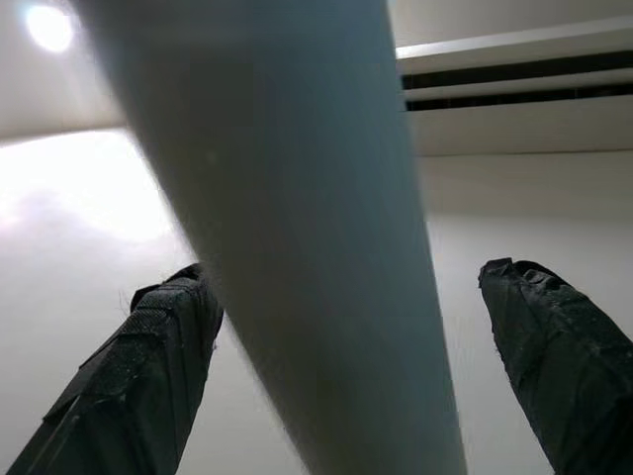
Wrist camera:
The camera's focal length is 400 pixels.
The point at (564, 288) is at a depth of 80 millimeters.
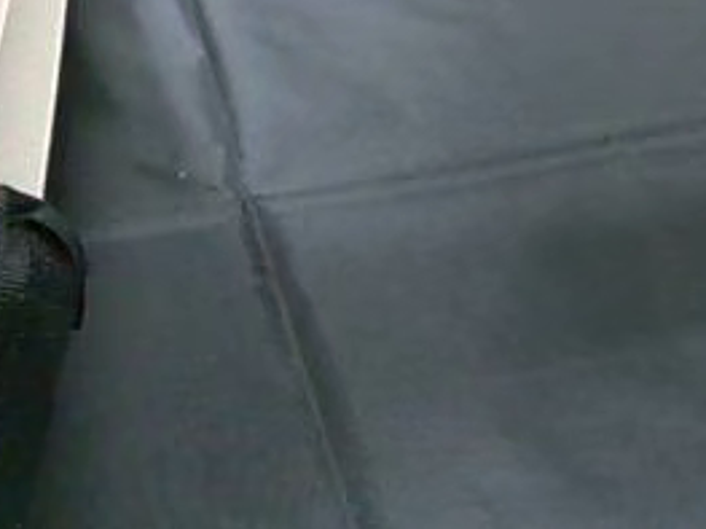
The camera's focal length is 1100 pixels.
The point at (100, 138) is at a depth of 381 millimeters.
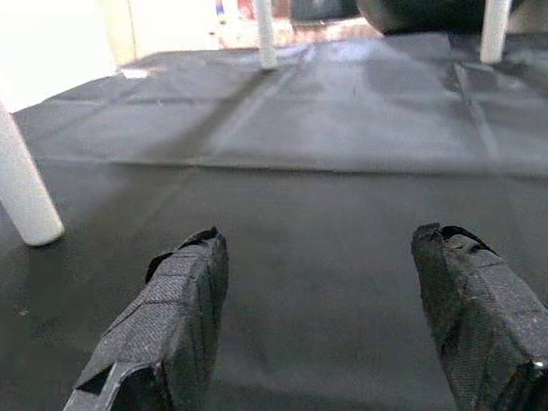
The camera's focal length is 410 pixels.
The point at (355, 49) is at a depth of 724 millimeters.
